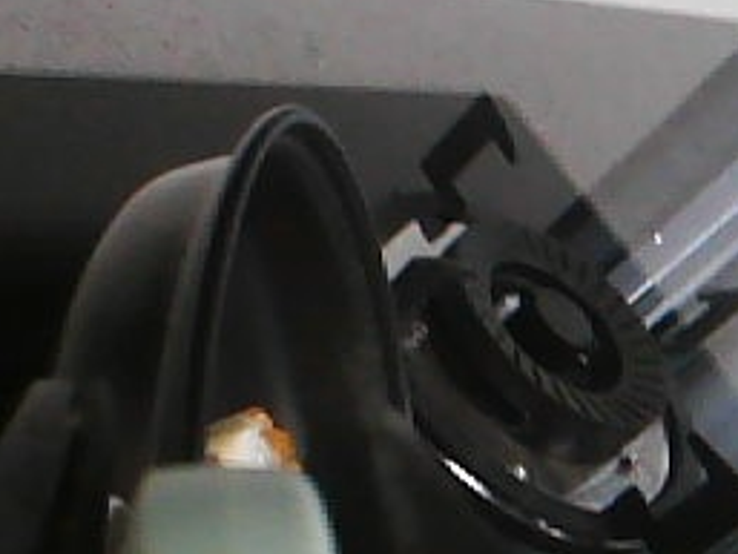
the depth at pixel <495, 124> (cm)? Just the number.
63.2

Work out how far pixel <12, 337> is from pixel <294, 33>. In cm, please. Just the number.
31.8

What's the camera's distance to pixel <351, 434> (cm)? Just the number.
11.3

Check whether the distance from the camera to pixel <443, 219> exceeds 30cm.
yes

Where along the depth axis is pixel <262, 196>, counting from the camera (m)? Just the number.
0.211

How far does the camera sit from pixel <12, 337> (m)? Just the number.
0.468

